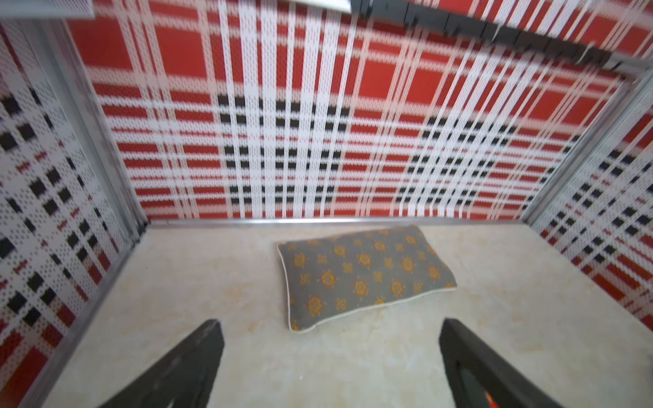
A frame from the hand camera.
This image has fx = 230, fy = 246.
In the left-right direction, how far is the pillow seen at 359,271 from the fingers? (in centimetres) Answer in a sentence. Seen from the wrist camera, the pillow is offset from the fingertips by 5.6 cm to the right.
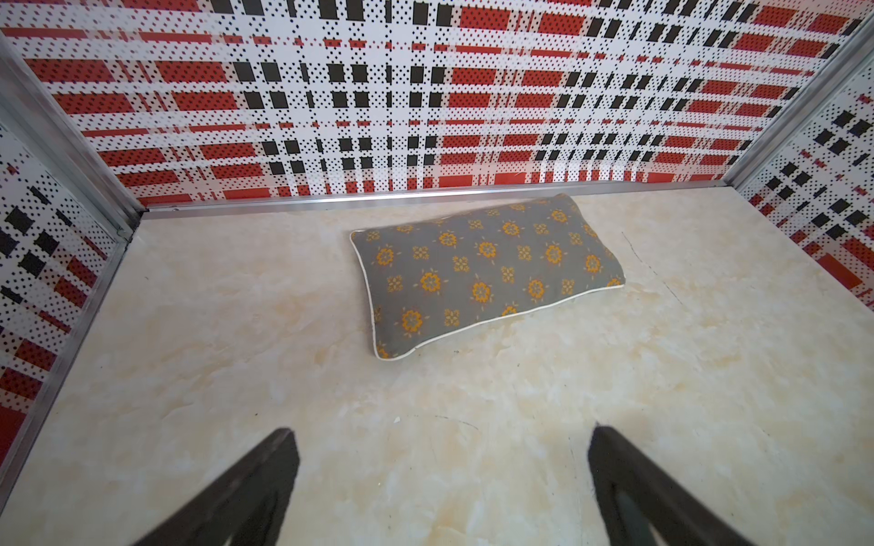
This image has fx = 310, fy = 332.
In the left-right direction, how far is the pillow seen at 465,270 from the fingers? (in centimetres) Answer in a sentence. Seen from the wrist camera, the pillow is offset from the fingertips by 3.0 cm to the right.
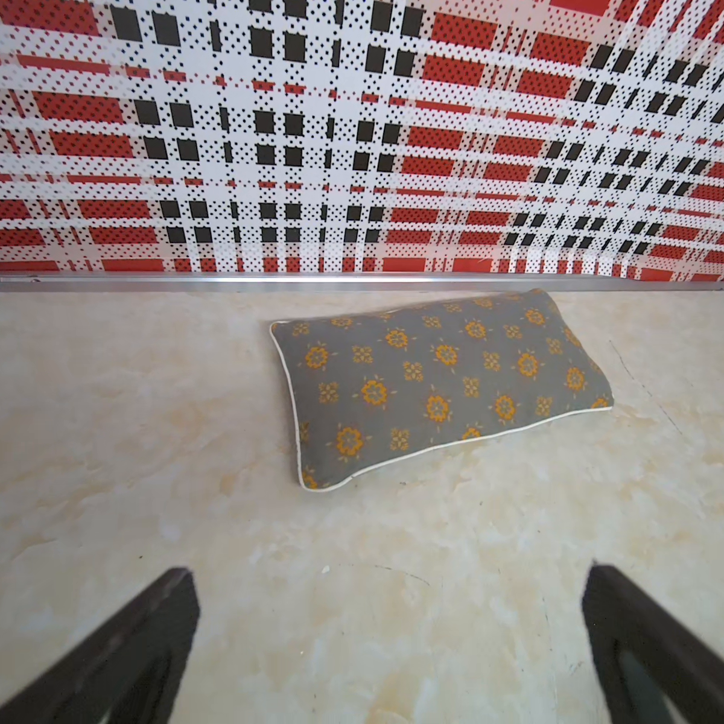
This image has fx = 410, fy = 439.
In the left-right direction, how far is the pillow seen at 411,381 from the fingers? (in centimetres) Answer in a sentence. Seen from the wrist camera, the pillow is offset from the fingertips by 2.3 cm to the right.
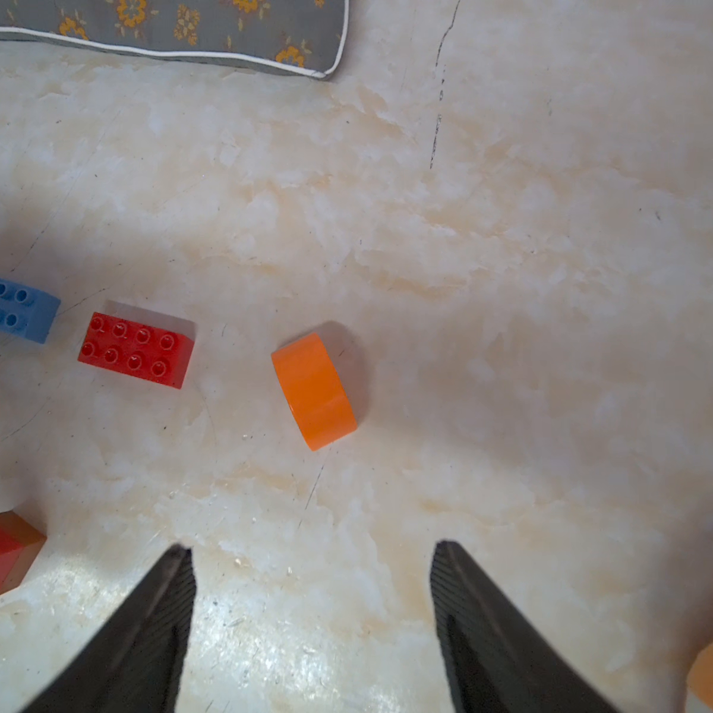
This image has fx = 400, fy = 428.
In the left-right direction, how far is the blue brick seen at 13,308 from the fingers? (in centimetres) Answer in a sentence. Seen from the wrist camera, the blue brick seen at 13,308 is offset from the fingertips by 20.0 cm to the left.
